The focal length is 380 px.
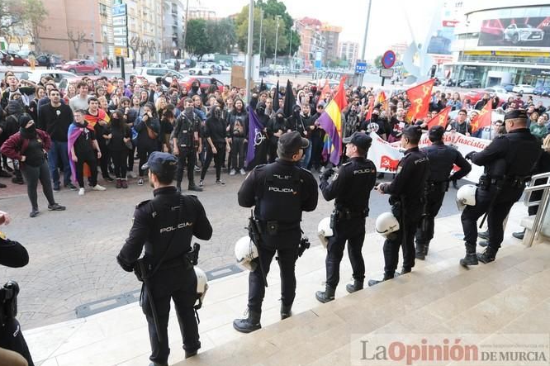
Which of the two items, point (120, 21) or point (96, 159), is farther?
point (120, 21)

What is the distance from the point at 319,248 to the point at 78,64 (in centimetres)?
3837

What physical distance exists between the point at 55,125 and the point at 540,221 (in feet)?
28.3

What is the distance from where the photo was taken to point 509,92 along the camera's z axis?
42.8 metres

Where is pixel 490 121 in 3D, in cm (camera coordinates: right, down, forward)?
(590, -167, 1033)

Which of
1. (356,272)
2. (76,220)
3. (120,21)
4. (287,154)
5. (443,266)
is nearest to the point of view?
(287,154)

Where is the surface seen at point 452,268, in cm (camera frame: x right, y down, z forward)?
(230, 110, 488)

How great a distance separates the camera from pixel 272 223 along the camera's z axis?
347cm

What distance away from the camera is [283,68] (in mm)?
73913

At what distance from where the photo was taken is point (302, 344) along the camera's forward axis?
3121 millimetres

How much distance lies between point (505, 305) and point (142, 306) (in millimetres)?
3221

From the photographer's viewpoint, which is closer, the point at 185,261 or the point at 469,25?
the point at 185,261

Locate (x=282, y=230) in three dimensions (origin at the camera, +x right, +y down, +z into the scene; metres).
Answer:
(0.07, 0.44, 3.52)

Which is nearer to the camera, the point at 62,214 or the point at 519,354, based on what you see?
the point at 519,354

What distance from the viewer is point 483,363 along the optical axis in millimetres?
2567

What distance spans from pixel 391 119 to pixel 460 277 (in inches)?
263

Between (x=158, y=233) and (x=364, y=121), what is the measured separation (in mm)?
8450

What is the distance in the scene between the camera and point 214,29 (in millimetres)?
73245

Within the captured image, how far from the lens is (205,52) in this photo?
7536 centimetres

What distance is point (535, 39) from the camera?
56.4 meters

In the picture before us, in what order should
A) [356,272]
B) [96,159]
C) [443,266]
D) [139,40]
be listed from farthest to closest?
[139,40], [96,159], [443,266], [356,272]

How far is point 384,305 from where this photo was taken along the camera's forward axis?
152 inches

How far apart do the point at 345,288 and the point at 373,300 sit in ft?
2.40
